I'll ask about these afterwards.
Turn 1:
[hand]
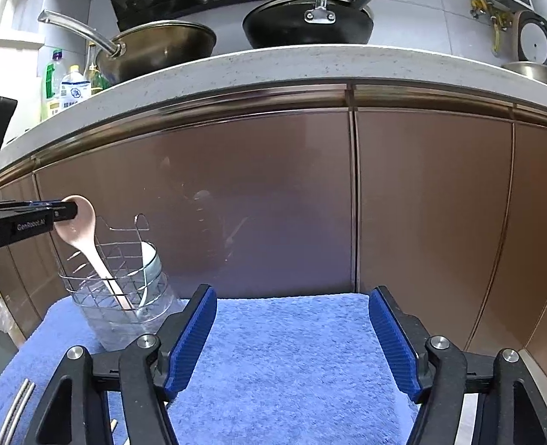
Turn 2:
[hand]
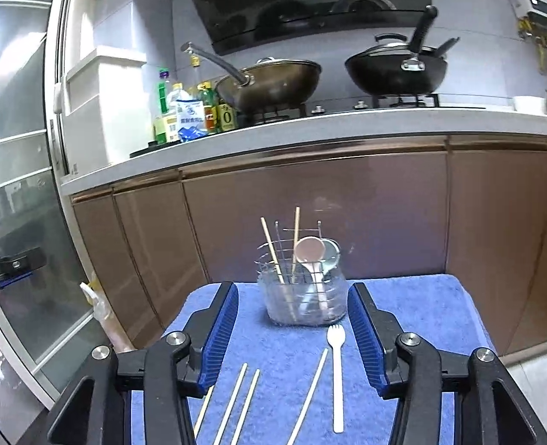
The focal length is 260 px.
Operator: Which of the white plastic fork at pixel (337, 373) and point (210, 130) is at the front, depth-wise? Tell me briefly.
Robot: It's the white plastic fork at pixel (337, 373).
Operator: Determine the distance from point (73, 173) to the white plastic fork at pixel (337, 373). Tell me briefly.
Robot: Approximately 0.898 metres.
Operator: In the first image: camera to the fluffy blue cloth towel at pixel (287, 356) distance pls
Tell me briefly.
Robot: Its depth is about 0.271 metres.
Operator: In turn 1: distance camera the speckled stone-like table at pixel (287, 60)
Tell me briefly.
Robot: 0.264 metres or so.
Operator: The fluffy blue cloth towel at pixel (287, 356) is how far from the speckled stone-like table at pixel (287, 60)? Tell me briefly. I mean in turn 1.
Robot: I'd say 0.337 metres.
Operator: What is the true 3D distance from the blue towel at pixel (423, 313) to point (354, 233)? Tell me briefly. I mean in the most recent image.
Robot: Best guess: 0.206 metres.
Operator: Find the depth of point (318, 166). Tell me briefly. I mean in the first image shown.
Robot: About 0.319 metres from the camera.
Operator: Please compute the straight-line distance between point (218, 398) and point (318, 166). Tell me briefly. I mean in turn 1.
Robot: It's about 0.290 metres.
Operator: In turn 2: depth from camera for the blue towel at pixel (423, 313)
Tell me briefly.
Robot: About 0.382 metres.
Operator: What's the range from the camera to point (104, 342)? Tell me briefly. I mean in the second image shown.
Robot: Approximately 0.954 metres.
